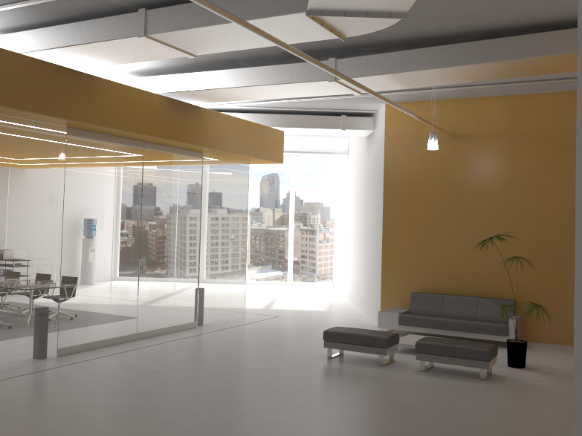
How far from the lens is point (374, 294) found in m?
14.1

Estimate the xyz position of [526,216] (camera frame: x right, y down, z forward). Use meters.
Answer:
(4.28, -0.03, 12.19)

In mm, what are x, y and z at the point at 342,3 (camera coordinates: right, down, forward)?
(490, -2052, 6263)

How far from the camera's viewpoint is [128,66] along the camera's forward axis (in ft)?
35.1

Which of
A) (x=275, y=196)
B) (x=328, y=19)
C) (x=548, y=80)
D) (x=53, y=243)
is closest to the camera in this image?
(x=328, y=19)

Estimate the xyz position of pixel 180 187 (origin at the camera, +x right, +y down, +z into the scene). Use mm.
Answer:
(-1990, -548, 11758)

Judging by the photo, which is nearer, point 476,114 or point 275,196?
point 476,114

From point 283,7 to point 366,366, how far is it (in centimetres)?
522

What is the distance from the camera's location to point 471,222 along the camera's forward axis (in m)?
12.6

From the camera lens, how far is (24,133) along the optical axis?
340 inches

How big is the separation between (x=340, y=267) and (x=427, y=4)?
1314 cm

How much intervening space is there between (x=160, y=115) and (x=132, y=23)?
116 inches

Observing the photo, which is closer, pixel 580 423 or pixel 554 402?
pixel 580 423

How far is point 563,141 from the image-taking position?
11.9 meters

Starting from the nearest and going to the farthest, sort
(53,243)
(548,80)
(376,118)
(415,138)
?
(53,243) → (548,80) → (415,138) → (376,118)

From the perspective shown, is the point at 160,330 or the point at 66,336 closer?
the point at 66,336

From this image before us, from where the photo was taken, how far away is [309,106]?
14013 mm

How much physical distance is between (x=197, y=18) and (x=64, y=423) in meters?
4.40

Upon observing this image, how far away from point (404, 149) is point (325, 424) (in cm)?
767

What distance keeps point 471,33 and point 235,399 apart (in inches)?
212

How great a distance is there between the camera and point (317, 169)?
21.5 meters

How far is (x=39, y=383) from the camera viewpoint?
25.5 feet

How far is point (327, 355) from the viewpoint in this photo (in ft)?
32.7
